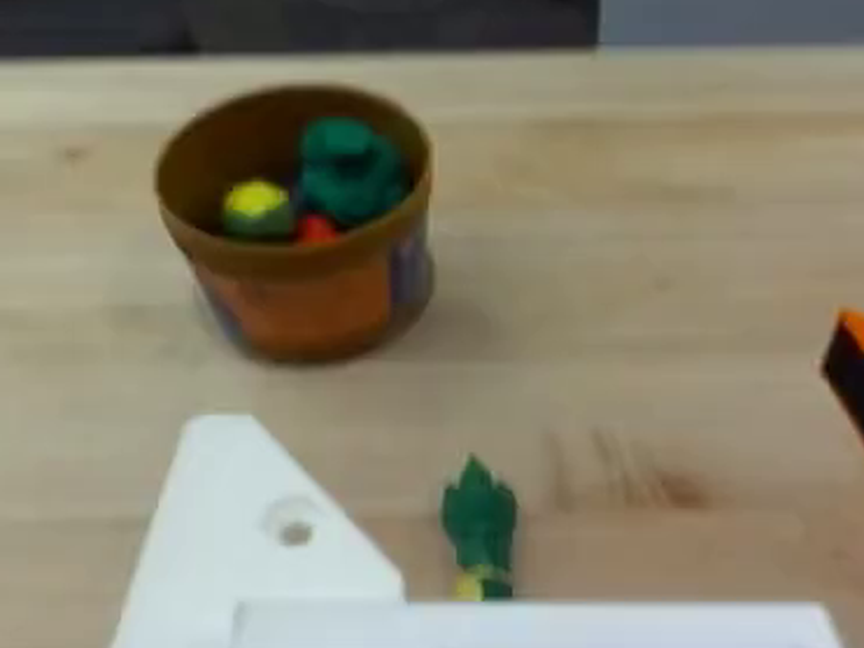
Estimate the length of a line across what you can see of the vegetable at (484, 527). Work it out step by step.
Actual span ≈ 3.3 cm
Edge pixels: (443, 527), (515, 527)
Span in the image = 515 − 443 = 72 px
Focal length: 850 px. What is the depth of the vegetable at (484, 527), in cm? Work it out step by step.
Distance from the camera = focal length × actual span / span in the image = 850 × 3.3 / 72 = 39.0 cm
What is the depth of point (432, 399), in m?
0.446
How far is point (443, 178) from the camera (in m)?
0.572
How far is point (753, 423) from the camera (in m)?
0.434
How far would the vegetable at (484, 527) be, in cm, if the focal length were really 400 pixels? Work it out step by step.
Distance from the camera = focal length × actual span / span in the image = 400 × 3.3 / 72 = 18.3 cm
